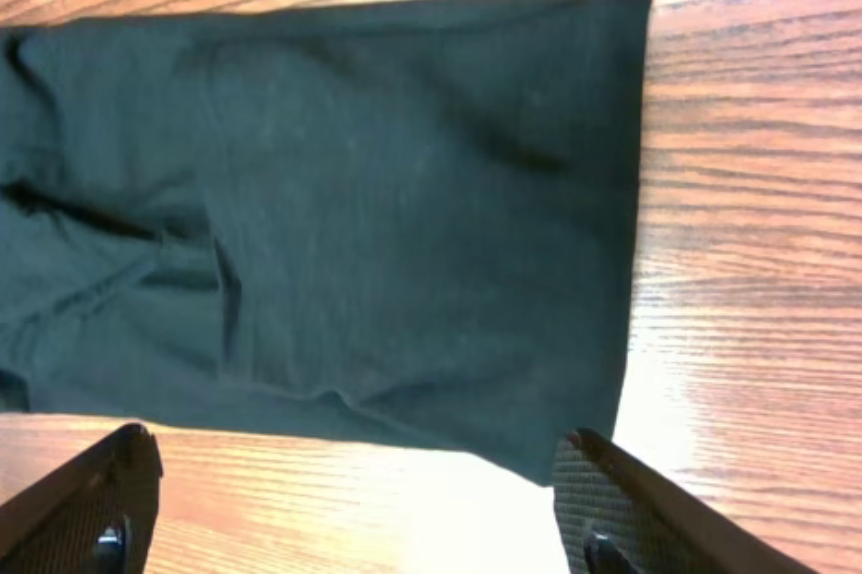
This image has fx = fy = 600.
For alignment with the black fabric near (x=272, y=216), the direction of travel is left.
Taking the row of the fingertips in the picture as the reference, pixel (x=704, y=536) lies below it.
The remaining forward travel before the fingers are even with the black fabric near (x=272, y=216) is 17 centimetres.
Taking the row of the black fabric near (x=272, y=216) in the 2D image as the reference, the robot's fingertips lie below it.
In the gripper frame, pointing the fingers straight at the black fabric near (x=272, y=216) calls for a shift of 4 centimetres left and 3 centimetres down.
